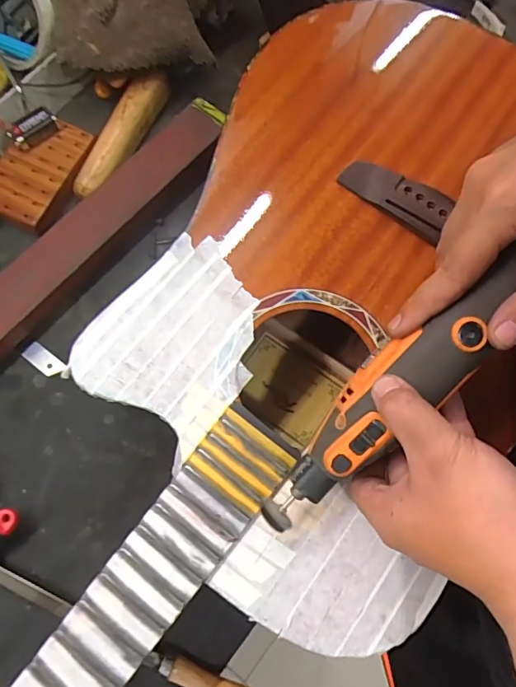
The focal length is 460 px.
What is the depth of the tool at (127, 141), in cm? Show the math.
Edge pixels: (160, 72), (82, 197)
Actual span across the view ~ 15.8 cm
Apparent span = sqrt((160 - 82)**2 + (197 - 72)**2) = 147 px
Distance from the camera = focal length * actual span / apparent span = 460 * 15.8 / 147 = 49.4 cm
